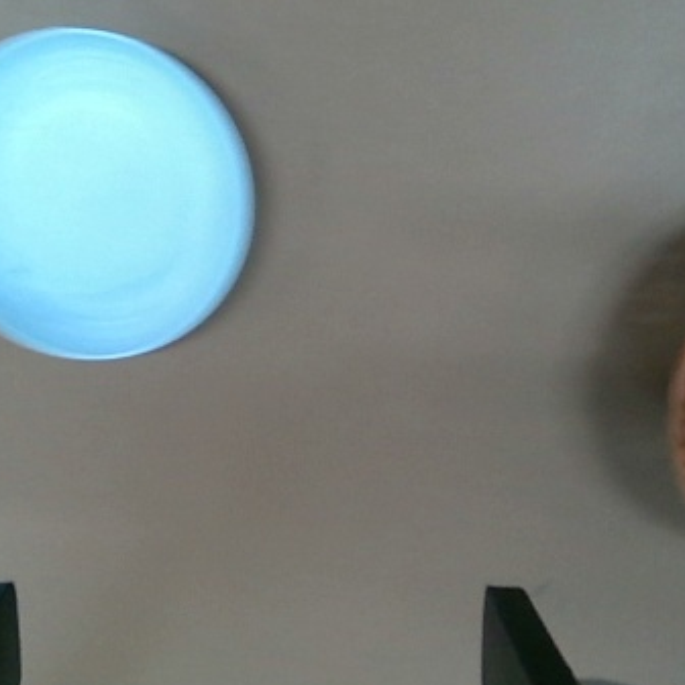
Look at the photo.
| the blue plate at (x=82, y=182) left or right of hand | left |
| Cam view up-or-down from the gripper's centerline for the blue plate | up |
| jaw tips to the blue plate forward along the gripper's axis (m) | 0.341 |
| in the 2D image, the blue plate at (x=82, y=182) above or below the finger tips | above |
